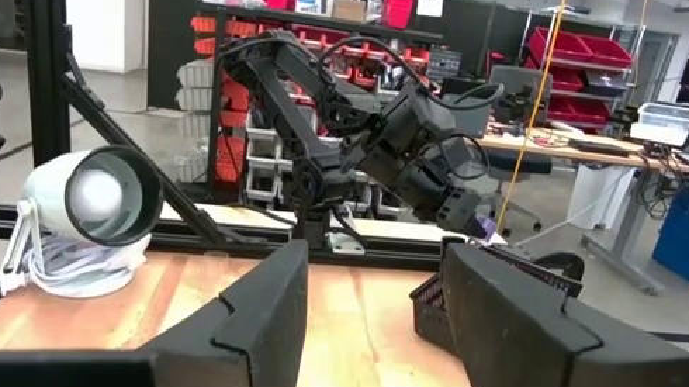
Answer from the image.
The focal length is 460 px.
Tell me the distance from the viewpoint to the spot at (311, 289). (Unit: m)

0.616 m.

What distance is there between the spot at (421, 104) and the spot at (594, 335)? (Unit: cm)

47.8 cm.

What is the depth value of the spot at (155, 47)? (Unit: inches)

157.2 in.

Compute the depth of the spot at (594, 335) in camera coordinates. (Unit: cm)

6.3 cm.

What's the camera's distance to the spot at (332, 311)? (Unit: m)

0.575 m.

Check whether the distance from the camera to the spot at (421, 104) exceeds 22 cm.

Yes.

